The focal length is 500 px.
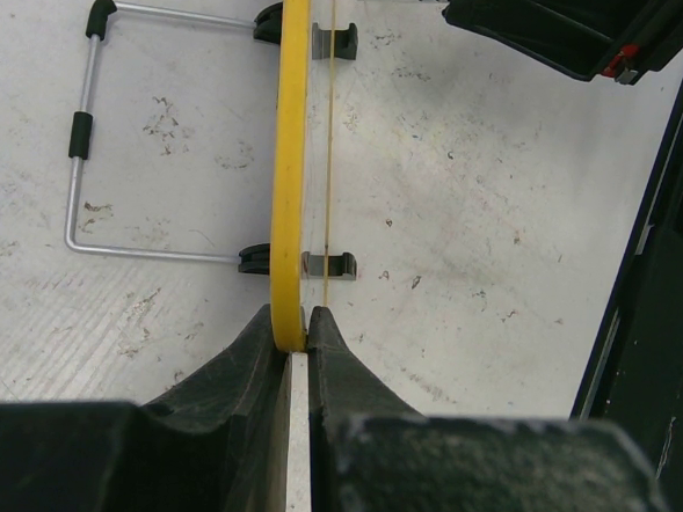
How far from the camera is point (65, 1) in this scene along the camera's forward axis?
0.294 meters

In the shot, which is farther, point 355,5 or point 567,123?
point 567,123

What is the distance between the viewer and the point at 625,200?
0.441 m

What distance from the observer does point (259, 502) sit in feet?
0.252

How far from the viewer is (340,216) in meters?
0.336

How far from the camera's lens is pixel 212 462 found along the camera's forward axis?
4.7 cm

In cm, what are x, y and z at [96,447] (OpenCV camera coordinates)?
(-1.6, 1.3, 3.2)

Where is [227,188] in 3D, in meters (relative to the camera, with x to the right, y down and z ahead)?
(-0.071, -0.042, 0.310)

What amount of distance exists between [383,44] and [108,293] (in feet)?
0.859

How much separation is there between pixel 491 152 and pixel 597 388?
7.85 inches

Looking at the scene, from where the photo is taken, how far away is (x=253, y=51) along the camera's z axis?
335 millimetres

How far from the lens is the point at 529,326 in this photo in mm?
377

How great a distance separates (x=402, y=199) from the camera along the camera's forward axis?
1.169ft

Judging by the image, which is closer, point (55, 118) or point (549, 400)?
point (55, 118)

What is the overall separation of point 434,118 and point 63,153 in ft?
0.834

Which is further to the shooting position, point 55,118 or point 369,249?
point 369,249

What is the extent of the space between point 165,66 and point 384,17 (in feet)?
0.562

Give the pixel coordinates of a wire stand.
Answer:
(86, 139)
